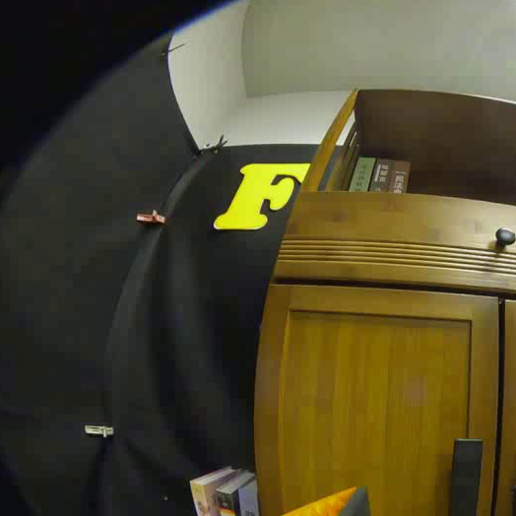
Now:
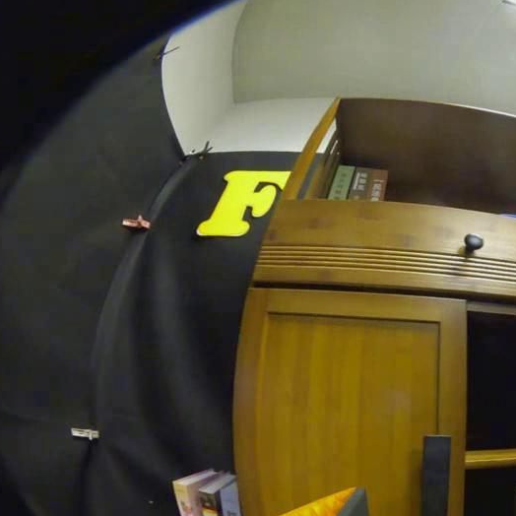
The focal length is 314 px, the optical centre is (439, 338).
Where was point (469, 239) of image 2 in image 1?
[500, 234]
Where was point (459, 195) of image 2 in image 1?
[483, 188]
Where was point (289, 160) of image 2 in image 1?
[307, 152]
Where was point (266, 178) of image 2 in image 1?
[284, 171]
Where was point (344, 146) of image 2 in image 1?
[363, 138]
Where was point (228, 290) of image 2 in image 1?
[248, 286]
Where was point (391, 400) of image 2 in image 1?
[420, 401]
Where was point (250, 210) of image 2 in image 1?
[268, 203]
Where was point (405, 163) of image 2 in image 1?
[426, 155]
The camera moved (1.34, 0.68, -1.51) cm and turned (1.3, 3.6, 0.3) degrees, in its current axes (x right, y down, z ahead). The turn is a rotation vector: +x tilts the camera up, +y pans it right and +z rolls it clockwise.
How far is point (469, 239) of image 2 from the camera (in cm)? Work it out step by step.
Match in image 1: (500, 234)
Lens distortion: too large to triangulate
Depth ≈ 39.2 cm
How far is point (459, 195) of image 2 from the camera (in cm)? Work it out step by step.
Match in image 1: (483, 188)
Lens distortion: too large to triangulate
Depth ≈ 87.8 cm
